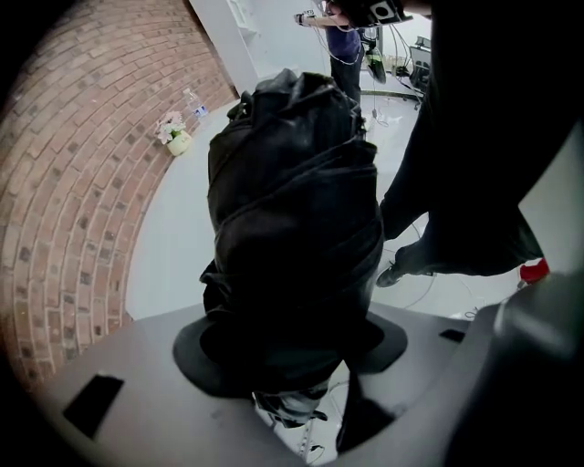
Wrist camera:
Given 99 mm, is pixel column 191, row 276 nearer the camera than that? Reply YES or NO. NO
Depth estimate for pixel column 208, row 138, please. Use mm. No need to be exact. 492 mm
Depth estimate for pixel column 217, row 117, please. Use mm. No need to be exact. 603 mm
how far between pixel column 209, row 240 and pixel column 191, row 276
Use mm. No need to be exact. 90 mm
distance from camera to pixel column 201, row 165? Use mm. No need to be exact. 402 mm
